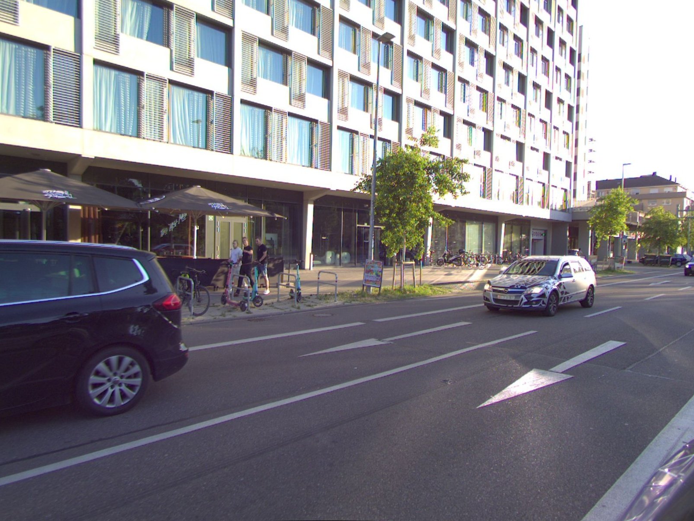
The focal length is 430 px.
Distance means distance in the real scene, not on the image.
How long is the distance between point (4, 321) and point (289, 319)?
6851mm

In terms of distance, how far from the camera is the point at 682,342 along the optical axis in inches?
297

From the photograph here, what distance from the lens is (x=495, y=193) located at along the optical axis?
113 feet

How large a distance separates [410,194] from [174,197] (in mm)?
7962

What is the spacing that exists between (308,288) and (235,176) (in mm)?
6778

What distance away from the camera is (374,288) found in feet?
52.8

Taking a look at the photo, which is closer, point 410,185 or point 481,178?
point 410,185

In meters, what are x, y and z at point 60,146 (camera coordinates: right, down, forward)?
(-9.44, -3.62, 13.73)

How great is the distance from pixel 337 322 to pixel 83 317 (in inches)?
246

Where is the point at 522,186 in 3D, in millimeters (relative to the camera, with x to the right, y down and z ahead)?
(15181, -6133, 37977)

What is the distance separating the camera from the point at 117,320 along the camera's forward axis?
399cm

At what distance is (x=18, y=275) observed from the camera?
139 inches

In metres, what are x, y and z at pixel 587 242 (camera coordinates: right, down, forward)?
(28.51, -2.02, 52.68)

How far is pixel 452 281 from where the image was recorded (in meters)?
20.3

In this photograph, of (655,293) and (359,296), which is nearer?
(359,296)

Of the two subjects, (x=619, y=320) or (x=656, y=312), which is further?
(x=656, y=312)

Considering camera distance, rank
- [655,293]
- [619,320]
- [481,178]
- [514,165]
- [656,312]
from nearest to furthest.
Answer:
[619,320], [656,312], [655,293], [481,178], [514,165]

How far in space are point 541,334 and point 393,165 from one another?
7.83 m

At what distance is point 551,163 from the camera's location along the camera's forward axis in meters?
42.3

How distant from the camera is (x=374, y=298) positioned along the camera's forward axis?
13918 mm

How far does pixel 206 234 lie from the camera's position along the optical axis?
1972cm

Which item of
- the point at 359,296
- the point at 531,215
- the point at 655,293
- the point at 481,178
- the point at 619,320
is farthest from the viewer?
the point at 531,215

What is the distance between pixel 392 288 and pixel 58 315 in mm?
13049
